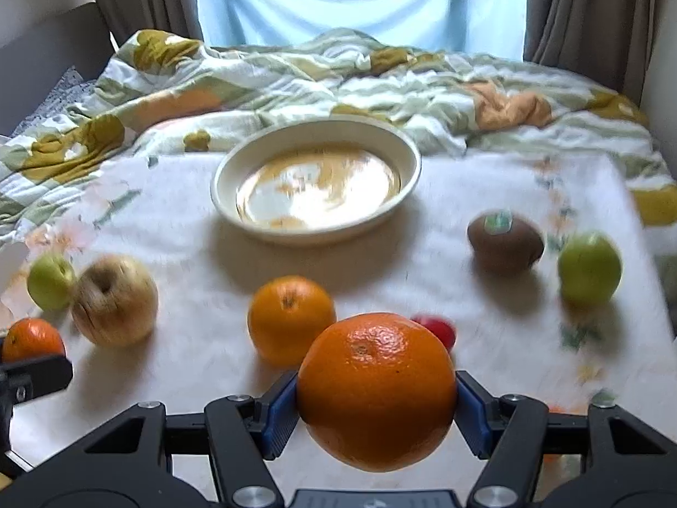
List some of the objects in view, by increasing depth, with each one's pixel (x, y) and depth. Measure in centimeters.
1. yellow onion: [115, 302], 24.2 cm
2. red radish: [442, 328], 25.5 cm
3. green apple: [589, 267], 26.3 cm
4. green apple: [52, 279], 28.0 cm
5. white bowl: [382, 139], 40.8 cm

